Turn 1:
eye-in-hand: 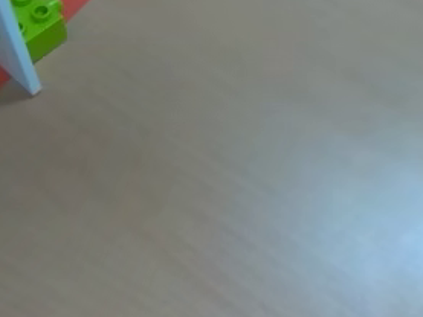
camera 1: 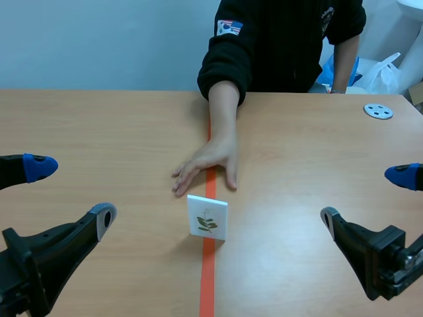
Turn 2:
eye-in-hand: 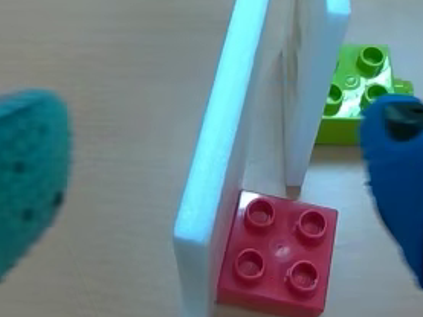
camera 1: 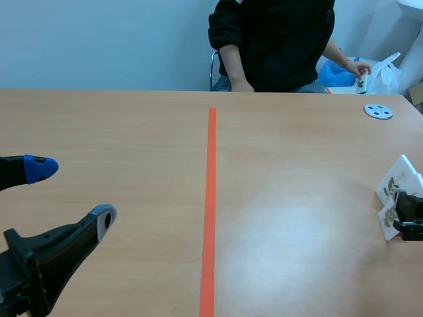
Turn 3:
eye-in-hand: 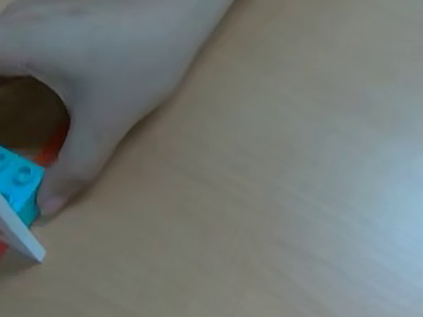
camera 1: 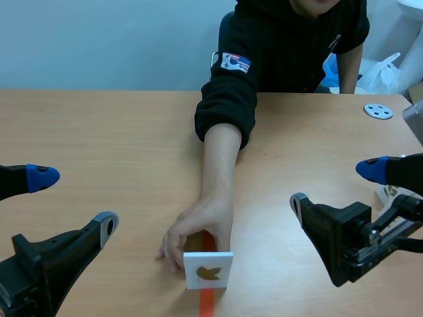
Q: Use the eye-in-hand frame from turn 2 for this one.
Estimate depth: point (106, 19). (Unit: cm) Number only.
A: 25.7
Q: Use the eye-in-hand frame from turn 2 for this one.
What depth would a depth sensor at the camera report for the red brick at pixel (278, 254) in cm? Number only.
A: 18.6
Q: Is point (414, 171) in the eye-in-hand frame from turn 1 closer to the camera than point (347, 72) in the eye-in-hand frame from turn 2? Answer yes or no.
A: No
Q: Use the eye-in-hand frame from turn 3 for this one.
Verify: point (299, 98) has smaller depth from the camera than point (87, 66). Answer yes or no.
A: No
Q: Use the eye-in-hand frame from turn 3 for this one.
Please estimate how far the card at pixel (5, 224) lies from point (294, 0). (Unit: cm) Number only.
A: 21.1
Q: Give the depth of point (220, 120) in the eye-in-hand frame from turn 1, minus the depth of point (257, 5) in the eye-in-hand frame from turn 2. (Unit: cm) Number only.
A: 17.3
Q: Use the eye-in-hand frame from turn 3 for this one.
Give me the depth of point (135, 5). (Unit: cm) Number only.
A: 30.0
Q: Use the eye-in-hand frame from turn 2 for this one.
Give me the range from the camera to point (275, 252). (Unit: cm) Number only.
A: 18.7
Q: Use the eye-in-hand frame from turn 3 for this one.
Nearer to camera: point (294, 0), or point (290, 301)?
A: point (290, 301)
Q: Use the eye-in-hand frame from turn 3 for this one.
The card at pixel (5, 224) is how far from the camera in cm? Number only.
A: 27.8
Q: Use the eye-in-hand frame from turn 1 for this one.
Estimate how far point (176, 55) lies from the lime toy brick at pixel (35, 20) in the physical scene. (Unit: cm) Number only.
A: 7.7
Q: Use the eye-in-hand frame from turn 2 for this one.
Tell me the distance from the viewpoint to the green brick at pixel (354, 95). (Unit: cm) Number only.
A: 21.1
